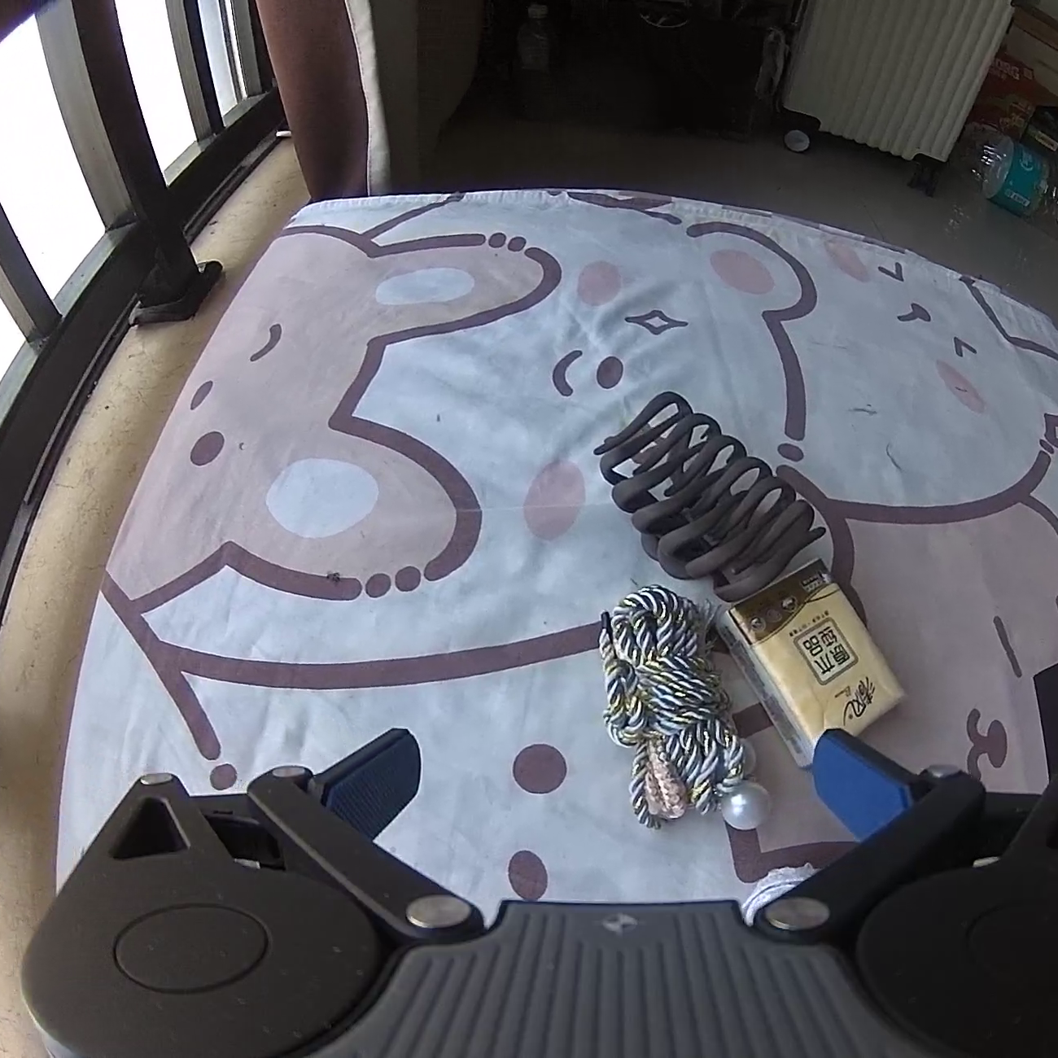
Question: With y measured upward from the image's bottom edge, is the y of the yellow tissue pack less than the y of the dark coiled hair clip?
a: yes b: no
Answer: a

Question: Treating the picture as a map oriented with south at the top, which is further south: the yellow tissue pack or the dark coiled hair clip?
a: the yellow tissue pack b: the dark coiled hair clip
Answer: b

